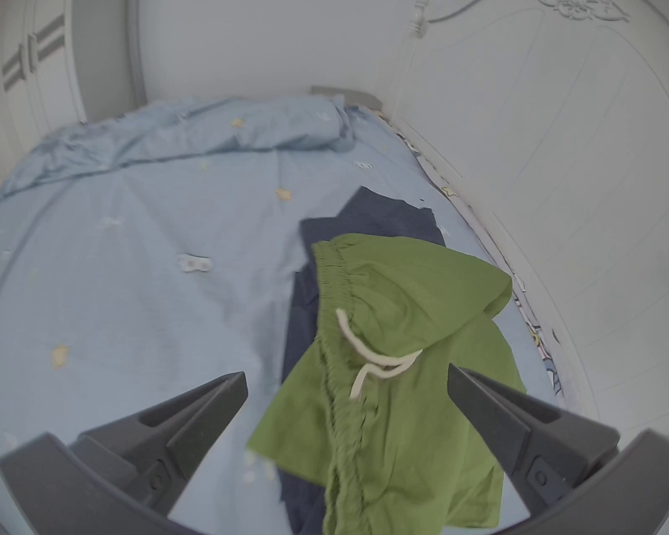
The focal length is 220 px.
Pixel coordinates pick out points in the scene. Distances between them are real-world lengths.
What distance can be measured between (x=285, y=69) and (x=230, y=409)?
1.574 m

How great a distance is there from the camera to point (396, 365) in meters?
0.186

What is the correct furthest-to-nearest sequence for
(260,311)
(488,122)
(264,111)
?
(264,111) > (488,122) > (260,311)

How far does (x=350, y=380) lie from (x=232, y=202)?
0.339 metres

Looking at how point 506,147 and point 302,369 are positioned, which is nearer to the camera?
point 302,369

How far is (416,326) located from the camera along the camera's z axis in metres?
0.188

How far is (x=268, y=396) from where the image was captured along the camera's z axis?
19.4cm

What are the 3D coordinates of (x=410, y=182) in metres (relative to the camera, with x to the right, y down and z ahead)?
(0.182, -0.206, 0.484)

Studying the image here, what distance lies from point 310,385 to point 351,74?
1603 mm

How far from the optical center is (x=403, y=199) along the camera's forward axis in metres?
0.433

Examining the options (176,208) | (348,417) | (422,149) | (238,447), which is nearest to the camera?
(348,417)

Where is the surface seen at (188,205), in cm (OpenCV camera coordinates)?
(-25.6, -10.7, 33.0)

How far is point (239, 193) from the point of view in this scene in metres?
0.366

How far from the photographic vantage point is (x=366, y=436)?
16.1cm

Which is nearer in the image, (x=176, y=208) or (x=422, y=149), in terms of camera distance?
(x=176, y=208)

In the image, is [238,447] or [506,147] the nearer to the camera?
[238,447]

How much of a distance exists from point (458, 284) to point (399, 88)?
94.4cm

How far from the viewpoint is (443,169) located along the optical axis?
21.91 inches

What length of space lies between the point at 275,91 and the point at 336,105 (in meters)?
0.842

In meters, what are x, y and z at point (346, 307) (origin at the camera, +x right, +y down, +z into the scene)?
(0.011, 0.037, 0.196)

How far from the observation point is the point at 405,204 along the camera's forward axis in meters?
0.417

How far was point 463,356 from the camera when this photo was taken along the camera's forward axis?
0.588 ft

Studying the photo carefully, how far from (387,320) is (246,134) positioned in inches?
20.38
